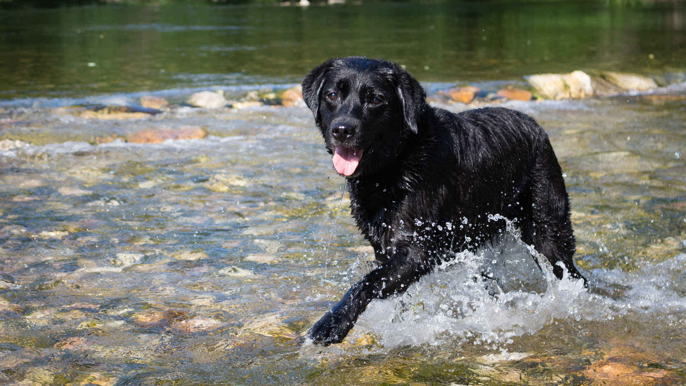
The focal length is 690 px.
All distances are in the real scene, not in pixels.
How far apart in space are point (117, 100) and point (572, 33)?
19.0 m

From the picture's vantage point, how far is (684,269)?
504 cm

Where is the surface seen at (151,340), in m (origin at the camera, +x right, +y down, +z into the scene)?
(-1.10, 0.85, 3.95)

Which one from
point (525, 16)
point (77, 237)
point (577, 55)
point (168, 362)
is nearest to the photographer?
point (168, 362)

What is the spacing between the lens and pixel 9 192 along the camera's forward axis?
22.5 ft

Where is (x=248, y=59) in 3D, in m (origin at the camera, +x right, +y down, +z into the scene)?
(-2.55, -3.59, 18.58)

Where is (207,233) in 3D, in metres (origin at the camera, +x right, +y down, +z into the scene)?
(-1.16, 0.35, 5.86)

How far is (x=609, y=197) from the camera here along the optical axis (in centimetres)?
679

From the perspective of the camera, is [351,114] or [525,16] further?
[525,16]

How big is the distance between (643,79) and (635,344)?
11.2 m

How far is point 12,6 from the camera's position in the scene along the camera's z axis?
142 ft

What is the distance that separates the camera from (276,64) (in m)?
17.6

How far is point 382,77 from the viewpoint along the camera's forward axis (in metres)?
4.18

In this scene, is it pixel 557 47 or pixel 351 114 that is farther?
pixel 557 47

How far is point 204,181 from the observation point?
7504 millimetres

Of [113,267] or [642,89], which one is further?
[642,89]

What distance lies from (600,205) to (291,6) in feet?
160

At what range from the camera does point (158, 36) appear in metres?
25.3

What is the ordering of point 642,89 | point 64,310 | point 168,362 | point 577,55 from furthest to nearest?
point 577,55, point 642,89, point 64,310, point 168,362

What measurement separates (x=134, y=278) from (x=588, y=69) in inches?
547

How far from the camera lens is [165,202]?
668cm

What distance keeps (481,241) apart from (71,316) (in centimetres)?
264

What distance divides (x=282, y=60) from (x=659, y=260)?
47.0ft
